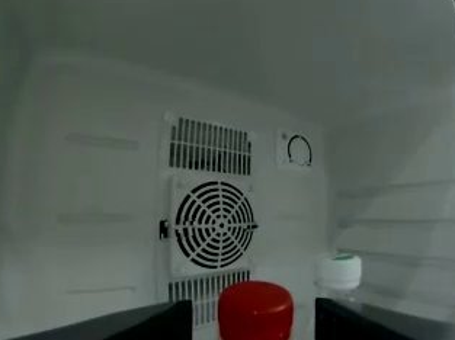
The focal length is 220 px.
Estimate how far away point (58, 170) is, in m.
0.127
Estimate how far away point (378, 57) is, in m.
0.151
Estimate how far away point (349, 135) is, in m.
0.279
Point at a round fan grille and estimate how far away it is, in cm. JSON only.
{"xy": [215, 224], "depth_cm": 19.1}
